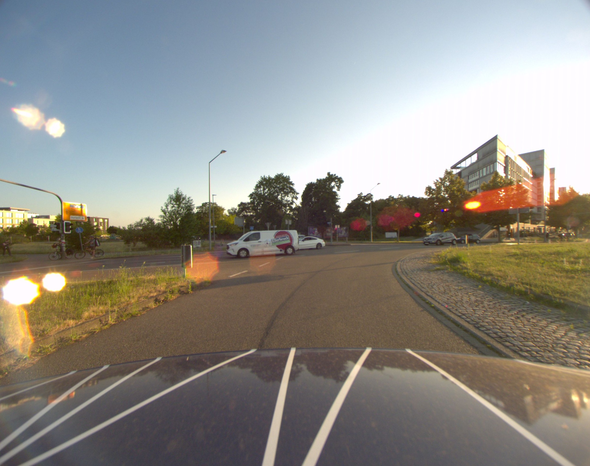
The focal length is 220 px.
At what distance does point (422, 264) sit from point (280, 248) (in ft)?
30.6

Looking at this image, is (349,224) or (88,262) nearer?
(88,262)

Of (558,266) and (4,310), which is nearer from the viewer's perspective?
(4,310)

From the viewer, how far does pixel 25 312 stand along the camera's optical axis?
14.6ft

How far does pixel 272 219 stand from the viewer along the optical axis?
69.6m

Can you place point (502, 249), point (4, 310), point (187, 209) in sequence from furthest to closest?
1. point (187, 209)
2. point (502, 249)
3. point (4, 310)

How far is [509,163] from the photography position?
71.7 m

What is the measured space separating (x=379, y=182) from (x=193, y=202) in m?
29.6

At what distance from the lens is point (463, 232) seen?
205 feet

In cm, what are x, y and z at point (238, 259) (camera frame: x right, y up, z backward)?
(-404, -188, -1566)

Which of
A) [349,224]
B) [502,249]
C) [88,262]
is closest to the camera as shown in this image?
[502,249]

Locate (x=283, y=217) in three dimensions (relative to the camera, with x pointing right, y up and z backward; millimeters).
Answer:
(-3737, 4609, -68716)

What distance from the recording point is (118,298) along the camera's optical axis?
535 centimetres

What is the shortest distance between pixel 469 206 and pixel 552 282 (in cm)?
3908

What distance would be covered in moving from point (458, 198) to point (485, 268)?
37183mm

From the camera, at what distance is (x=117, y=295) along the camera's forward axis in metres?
5.29

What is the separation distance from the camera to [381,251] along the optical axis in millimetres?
18662

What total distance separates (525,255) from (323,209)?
46.2 metres

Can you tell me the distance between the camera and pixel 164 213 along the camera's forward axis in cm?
2748

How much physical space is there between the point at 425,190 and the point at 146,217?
159ft

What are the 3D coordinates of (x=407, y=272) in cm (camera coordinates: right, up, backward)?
(429, -153, -854)

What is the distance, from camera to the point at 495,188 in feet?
132

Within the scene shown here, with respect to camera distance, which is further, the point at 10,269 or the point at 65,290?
the point at 10,269
